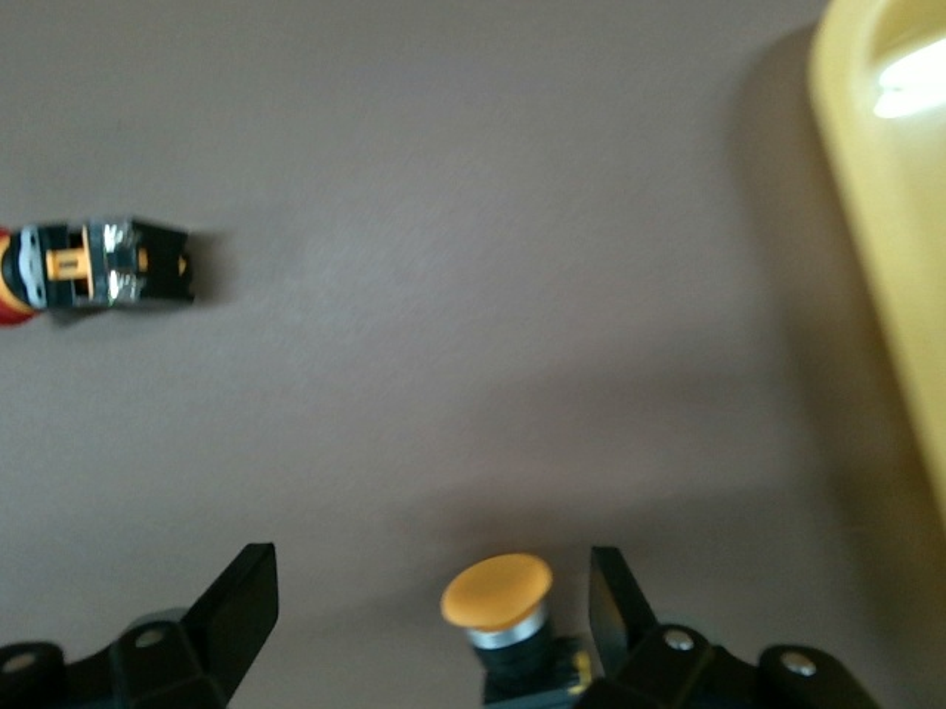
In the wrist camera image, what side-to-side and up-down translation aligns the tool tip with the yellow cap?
0.019 m right, then 0.026 m down
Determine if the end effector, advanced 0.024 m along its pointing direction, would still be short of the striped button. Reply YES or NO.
YES
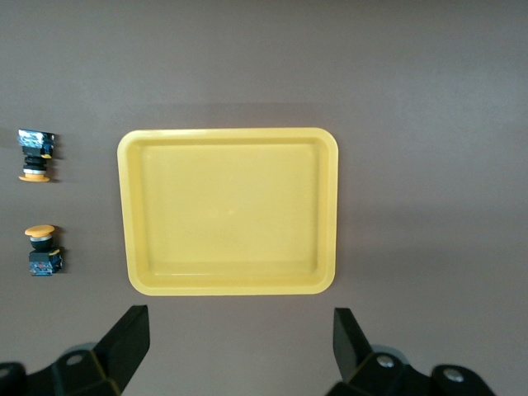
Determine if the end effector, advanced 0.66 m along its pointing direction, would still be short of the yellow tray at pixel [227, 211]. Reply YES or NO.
NO
